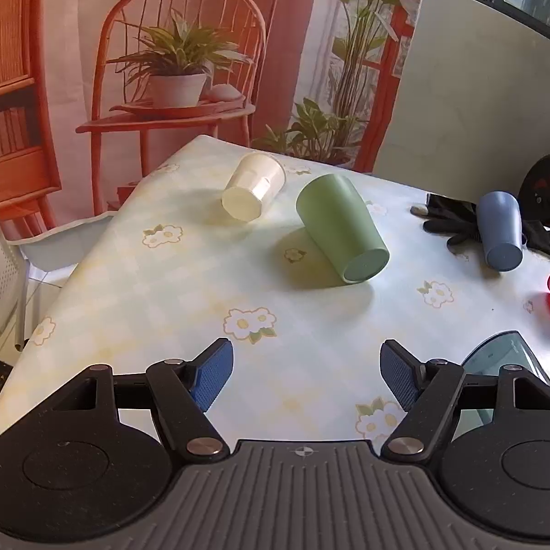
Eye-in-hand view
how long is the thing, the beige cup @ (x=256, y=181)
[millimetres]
Roughly 81 mm

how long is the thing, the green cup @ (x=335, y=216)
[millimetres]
Roughly 113 mm

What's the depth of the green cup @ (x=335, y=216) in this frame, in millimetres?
Roughly 320 mm

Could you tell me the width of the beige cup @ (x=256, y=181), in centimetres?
Roughly 5.2 cm

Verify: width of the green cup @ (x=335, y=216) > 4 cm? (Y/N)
Y

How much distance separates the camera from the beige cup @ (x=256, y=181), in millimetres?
Roughly 351 mm

